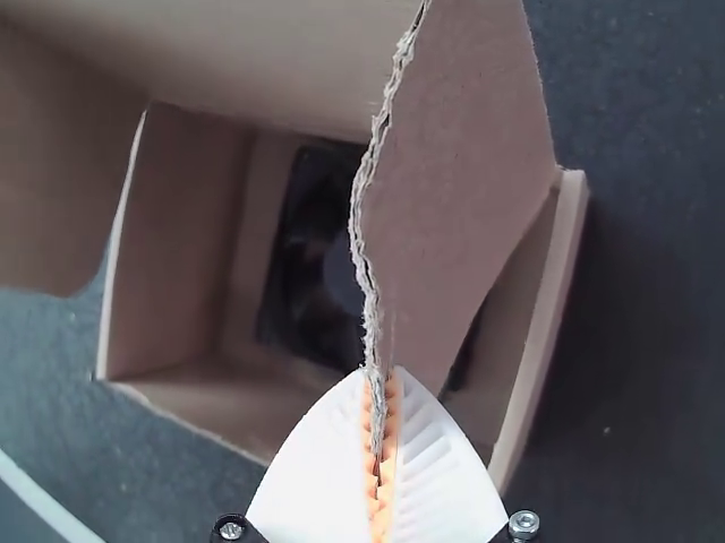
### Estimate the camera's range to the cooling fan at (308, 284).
Seen from the camera, the cooling fan at (308, 284) lies at a depth of 30.2 centimetres.

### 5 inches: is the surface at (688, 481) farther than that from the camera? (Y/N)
Y.

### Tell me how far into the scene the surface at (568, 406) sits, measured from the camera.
The z-distance from the camera to the surface at (568, 406) is 26.6 centimetres.

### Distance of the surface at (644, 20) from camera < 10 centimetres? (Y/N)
N.

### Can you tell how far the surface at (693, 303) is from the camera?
From the viewpoint of this photo, the surface at (693, 303) is 24.5 centimetres away.

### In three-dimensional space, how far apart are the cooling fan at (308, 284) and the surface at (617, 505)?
Going straight from the cooling fan at (308, 284) to the surface at (617, 505) covers 18.6 centimetres.

